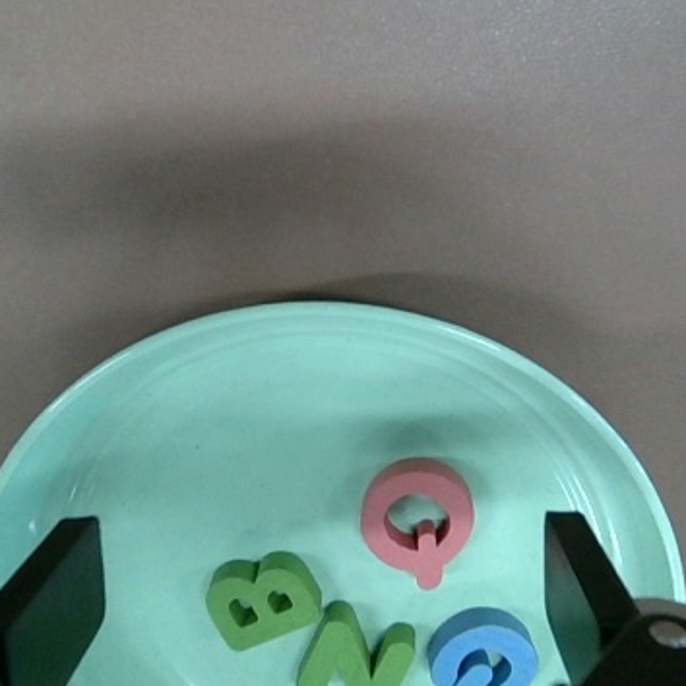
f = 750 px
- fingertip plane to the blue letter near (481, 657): 56 millimetres
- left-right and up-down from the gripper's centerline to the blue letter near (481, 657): right: 45 millimetres and down: 71 millimetres
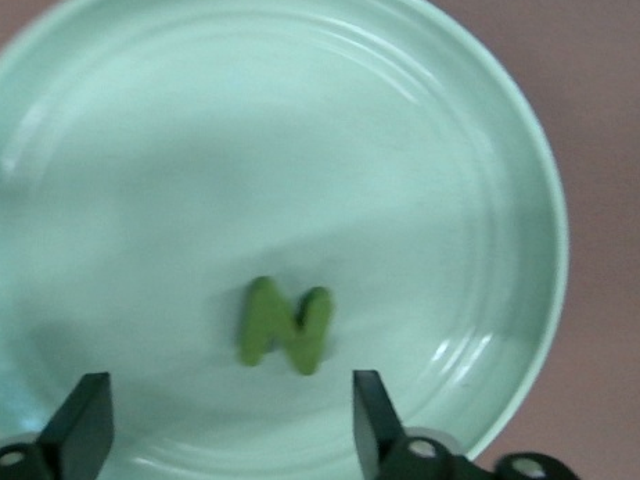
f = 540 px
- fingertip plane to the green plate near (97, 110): 17 millimetres
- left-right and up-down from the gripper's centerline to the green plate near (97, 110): left: 43 millimetres and up: 85 millimetres
